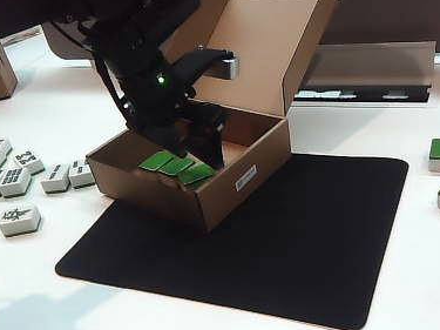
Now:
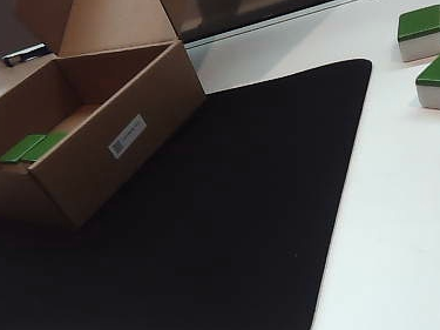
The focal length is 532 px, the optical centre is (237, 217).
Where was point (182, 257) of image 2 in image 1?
[285, 267]
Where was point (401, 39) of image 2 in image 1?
[432, 158]
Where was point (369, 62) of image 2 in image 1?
[407, 164]
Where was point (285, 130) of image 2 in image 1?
[349, 198]
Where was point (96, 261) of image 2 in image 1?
[225, 256]
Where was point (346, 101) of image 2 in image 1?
[391, 189]
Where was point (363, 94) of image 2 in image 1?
[401, 187]
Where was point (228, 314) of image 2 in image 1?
[317, 306]
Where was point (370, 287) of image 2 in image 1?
[399, 307]
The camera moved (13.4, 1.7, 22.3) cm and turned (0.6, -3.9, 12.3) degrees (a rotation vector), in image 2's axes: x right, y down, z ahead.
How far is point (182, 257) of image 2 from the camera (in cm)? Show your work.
Same point in image 1: (285, 267)
Lens distortion: small
With the camera's turn undone = (285, 267) rotated by (-0.6, 3.9, -12.3) degrees = (332, 258)
Shift in x = 332 − 182 = 150 px
Pixels from centre = 332 − 237 = 95 px
Depth = (focal length × move right − pixels from centre × move ahead) / shift = (532 × 13.4 − 95 × 22.3) / 150 = (7128.8 − 2118.5) / 150 = 5010.3 / 150 = 33.4 cm
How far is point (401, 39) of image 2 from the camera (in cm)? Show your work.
Same point in image 1: (432, 158)
Lens distortion: small
With the camera's turn undone = (432, 158) rotated by (-0.6, 3.9, -12.3) degrees = (456, 117)
Shift in y = 117 − 39 = 78 px
Pixels from centre = 117 − 217 = -100 px
Depth = (focal length × move down − pixels from centre × move ahead) / shift = (532 × 1.7 − (-100) × 22.3) / 78 = (904.4 − (-2230)) / 78 = 3134.4 / 78 = 40.2 cm
